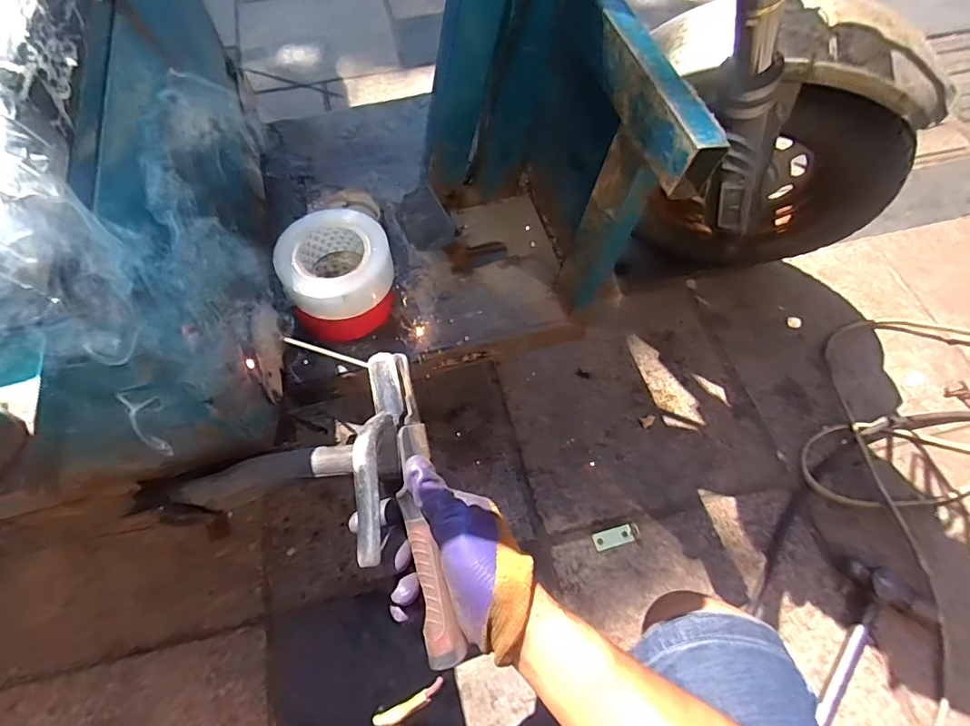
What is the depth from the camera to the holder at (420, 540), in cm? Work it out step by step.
Edges: (387, 354), (451, 667)
True span across the view ≈ 23.9 cm
Span in the image = √((451 - 387)² + (667 - 354)²) = 319 px
Focal length ≈ 510 px
Depth = focal length · true span / span in the image = 510 · 23.9 / 319 = 38.2 cm
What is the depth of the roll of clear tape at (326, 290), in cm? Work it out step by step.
Edges: (273, 264), (393, 264)
True span across the view ≈ 14.2 cm
Span in the image = 393 - 273 = 120 px
Depth = focal length · true span / span in the image = 510 · 14.2 / 120 = 60.4 cm
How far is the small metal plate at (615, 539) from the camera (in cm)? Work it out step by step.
Edges: (593, 544), (638, 531)
True span across the view ≈ 7.1 cm
Span in the image = √((638 - 593)² + (544 - 531)²) = 47 px
Depth = focal length · true span / span in the image = 510 · 7.1 / 47 = 77.0 cm
